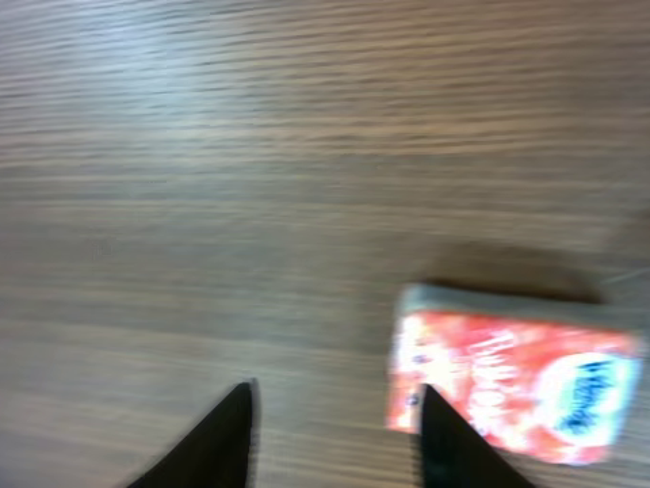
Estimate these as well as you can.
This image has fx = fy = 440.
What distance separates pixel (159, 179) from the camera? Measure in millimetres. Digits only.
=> 186
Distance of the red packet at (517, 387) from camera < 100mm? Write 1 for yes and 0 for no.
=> 0
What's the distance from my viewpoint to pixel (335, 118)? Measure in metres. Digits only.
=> 0.16
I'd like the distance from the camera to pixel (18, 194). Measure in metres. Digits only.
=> 0.21
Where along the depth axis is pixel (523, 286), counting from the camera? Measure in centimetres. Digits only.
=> 16
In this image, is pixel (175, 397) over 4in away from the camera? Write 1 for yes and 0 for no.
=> 1
